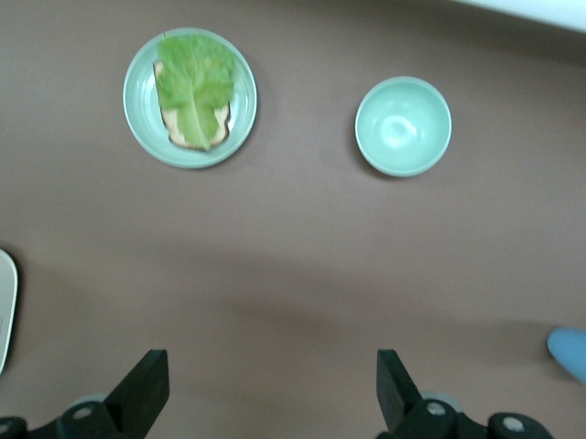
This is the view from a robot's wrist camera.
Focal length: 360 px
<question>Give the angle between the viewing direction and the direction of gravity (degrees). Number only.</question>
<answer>5</answer>
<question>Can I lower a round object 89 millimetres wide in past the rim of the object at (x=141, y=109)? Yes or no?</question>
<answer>yes</answer>
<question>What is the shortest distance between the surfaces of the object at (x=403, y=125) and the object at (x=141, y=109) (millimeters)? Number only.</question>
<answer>147</answer>
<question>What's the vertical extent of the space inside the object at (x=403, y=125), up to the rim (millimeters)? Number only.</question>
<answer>40</answer>
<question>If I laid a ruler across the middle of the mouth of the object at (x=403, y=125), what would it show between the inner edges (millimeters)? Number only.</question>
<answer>126</answer>
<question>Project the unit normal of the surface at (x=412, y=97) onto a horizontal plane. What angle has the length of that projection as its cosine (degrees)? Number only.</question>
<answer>44</answer>
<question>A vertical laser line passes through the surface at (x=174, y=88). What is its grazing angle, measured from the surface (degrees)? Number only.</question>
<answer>75</answer>
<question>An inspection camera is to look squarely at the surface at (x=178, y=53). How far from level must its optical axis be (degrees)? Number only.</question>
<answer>80</answer>
